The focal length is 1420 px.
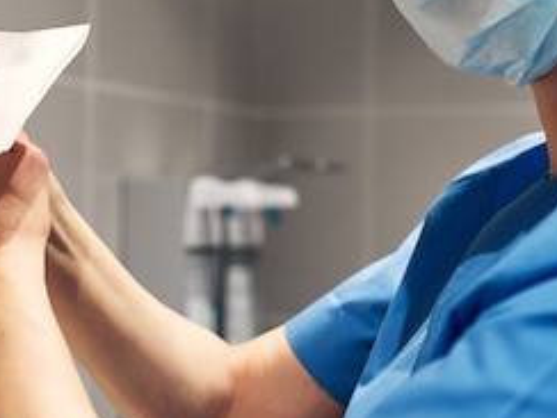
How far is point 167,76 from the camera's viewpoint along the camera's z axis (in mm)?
2447

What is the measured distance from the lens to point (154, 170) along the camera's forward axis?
7.84 feet

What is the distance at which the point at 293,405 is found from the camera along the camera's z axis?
123 centimetres

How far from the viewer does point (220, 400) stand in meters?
1.22

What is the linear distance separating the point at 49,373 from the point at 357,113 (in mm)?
1922

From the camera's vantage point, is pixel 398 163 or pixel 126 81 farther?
pixel 398 163

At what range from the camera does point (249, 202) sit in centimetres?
233

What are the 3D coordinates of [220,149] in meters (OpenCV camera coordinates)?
(-0.11, -0.11, 2.67)

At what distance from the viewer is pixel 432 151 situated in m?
2.70

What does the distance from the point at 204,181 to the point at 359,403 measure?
1.30 m

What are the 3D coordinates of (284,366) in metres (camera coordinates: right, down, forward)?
(0.00, 0.14, 1.24)

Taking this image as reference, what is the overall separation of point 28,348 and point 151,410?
0.31m

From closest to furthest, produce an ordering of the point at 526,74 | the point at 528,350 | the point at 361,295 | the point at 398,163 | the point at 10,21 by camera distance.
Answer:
the point at 528,350 → the point at 526,74 → the point at 361,295 → the point at 10,21 → the point at 398,163

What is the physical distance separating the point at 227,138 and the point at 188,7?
29 cm

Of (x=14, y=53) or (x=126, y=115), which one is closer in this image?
(x=14, y=53)

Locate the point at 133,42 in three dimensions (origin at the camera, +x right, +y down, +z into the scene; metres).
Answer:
(-0.24, -0.27, 2.33)

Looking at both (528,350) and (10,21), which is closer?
(528,350)

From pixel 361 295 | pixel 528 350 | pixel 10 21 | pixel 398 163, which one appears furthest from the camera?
pixel 398 163

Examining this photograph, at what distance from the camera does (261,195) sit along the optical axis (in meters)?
2.35

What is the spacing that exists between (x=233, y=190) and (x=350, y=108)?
51cm

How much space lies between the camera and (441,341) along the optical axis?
0.92 m

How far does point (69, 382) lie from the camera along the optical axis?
89 centimetres

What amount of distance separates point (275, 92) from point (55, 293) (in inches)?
67.5
